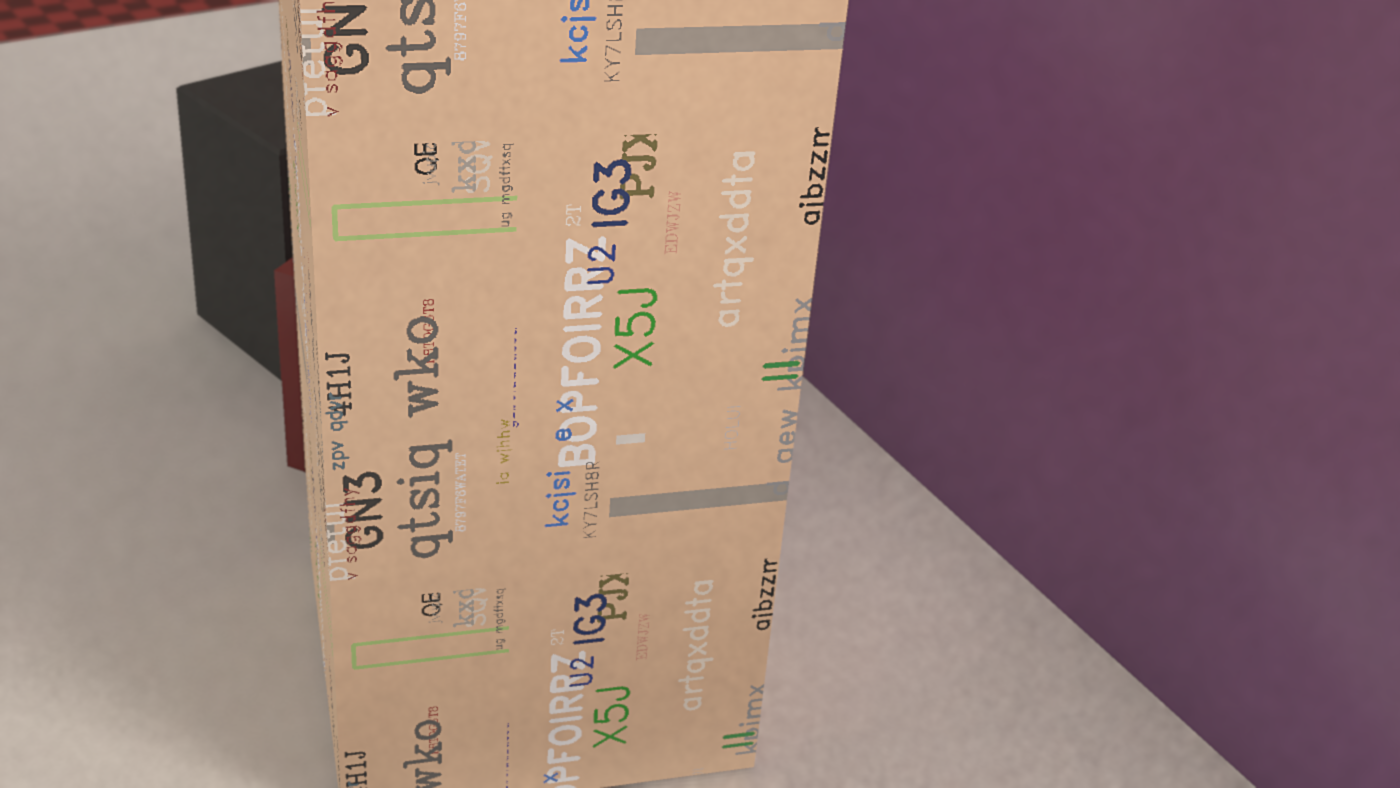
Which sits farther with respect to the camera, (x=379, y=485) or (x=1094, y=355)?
(x=1094, y=355)

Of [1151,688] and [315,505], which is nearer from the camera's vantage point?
[315,505]

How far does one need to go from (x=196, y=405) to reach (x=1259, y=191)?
223 millimetres

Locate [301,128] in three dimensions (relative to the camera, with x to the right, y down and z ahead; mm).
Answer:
(-52, -35, 231)

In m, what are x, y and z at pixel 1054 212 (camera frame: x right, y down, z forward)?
(0.063, -0.032, 0.316)

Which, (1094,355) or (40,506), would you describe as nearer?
(1094,355)

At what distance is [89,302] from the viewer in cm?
40.9

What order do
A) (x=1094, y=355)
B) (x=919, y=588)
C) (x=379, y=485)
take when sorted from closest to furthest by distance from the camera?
(x=379, y=485) → (x=1094, y=355) → (x=919, y=588)

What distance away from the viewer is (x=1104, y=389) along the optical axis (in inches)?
12.39

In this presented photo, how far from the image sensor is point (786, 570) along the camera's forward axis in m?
0.344

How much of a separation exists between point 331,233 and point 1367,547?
0.530ft

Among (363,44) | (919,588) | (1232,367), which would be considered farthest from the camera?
(919,588)

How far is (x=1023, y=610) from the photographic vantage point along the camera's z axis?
1.113 ft

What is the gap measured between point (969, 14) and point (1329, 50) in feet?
0.272

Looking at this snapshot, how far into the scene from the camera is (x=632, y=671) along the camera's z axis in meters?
0.279

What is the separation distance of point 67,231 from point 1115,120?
0.872 ft

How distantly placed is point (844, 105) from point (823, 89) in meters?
0.137

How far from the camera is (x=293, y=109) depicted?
0.252 m

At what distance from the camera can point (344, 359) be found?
235 millimetres

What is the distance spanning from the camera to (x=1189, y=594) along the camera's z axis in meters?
0.307

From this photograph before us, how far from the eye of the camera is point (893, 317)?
1.206 ft

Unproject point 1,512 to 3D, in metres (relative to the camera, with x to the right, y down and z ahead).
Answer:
(-0.135, 0.023, 0.342)

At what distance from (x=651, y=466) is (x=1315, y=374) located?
0.339 feet
